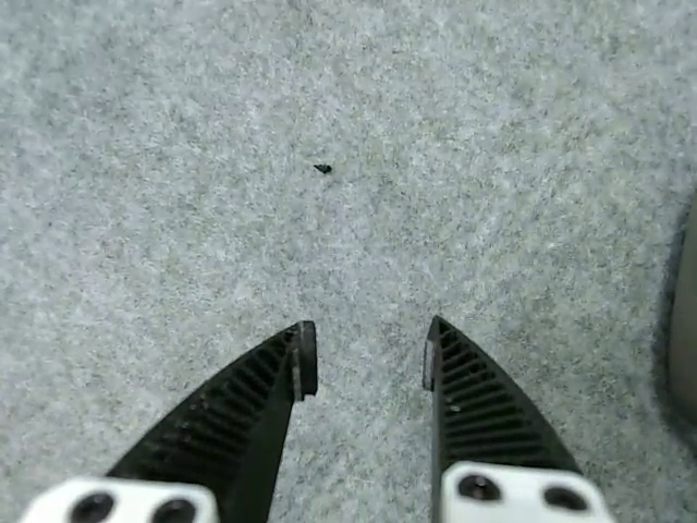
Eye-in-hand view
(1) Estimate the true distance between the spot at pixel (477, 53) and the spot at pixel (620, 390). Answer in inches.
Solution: approx 5.1 in
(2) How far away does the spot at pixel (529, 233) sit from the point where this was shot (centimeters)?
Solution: Estimated at 17.6 cm.
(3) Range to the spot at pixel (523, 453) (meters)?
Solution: Roughly 0.087 m.
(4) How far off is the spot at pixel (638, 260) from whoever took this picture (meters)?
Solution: Roughly 0.172 m from the viewpoint.
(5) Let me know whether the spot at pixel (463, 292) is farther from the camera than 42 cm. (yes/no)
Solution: No.
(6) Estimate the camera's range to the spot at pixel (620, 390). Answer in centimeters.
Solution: Approximately 17.1 cm.
